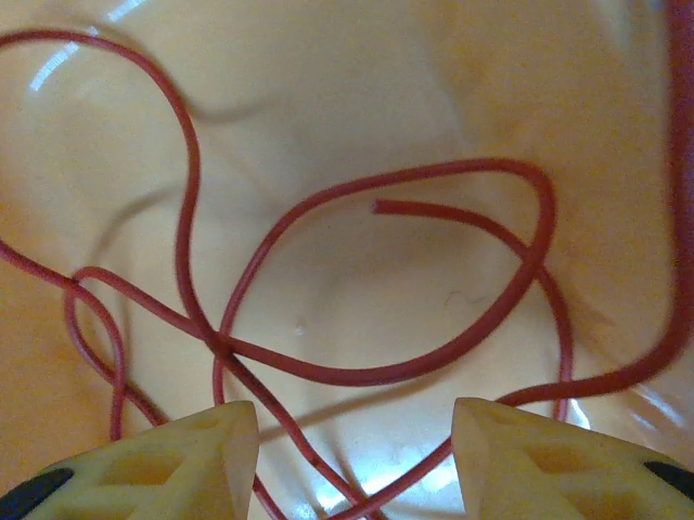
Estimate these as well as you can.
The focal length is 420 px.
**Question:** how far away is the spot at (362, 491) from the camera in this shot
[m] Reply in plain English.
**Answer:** Looking through the camera, the spot at (362, 491) is about 0.13 m away.

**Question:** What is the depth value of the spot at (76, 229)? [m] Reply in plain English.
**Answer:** The spot at (76, 229) appears at a camera distance of 0.14 m.

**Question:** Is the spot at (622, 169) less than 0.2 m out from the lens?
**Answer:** yes

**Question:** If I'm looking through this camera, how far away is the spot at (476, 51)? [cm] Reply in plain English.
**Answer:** From where the picture was taken, the spot at (476, 51) is about 11 cm away.

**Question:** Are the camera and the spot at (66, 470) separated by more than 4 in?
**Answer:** no

